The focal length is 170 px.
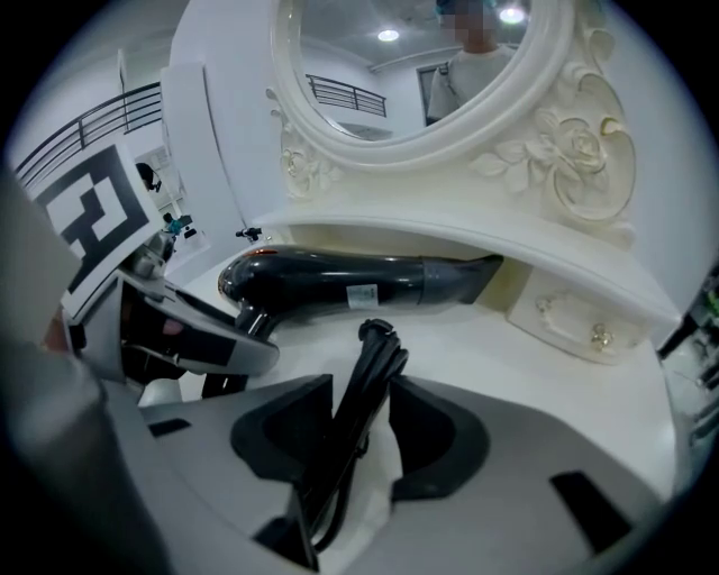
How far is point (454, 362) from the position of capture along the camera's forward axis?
0.13 m

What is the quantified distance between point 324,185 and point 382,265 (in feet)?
0.98

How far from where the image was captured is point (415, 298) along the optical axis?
0.457 feet

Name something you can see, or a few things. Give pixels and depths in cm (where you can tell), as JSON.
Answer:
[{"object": "black cord", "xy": [365, 382]}, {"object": "dryer", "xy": [336, 281], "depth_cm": 13.7}]

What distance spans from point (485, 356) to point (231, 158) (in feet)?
3.59

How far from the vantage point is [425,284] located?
13.3 cm

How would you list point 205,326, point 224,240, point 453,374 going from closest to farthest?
point 205,326 < point 453,374 < point 224,240

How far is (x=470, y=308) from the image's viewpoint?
170mm

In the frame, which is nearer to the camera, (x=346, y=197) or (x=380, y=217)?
(x=380, y=217)

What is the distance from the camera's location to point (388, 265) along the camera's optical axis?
0.444ft

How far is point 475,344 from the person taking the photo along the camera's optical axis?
0.453 feet

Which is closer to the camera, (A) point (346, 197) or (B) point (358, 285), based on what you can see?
(B) point (358, 285)

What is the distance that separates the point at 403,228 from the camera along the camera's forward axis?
0.16 meters

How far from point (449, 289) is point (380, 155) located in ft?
0.73

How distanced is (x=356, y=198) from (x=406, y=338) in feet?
0.87

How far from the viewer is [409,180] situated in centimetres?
22.3

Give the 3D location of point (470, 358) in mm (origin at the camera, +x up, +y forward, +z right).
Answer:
(-63, 130, 97)

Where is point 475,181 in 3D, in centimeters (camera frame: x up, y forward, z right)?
(13.8, 17.3, 14.7)
